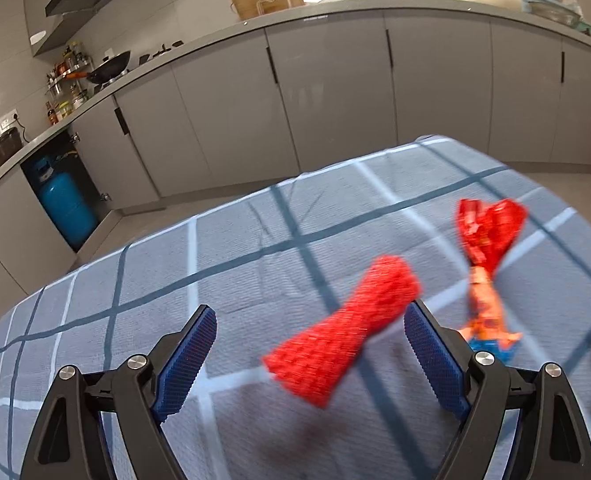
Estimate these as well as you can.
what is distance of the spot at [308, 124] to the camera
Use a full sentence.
Along the camera's viewing axis, the spot at [308, 124] is 101.2 centimetres out.
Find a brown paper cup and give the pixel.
This photo doesn't show any brown paper cup.
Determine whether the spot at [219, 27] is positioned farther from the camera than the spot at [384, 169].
Yep
